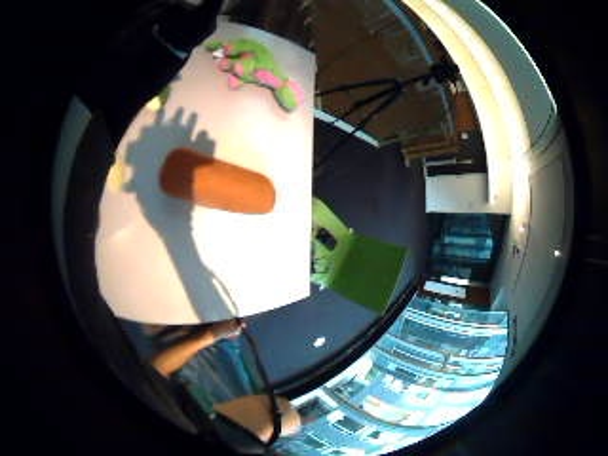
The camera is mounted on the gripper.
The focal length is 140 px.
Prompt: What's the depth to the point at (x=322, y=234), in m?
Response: ~0.770 m

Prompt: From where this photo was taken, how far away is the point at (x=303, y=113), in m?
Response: ~0.339 m

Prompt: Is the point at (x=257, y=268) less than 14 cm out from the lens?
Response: no

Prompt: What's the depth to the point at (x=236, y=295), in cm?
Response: ~26.6 cm

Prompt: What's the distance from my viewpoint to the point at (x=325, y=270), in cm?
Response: ~80.4 cm

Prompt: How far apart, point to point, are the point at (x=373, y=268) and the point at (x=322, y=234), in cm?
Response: ~35.5 cm

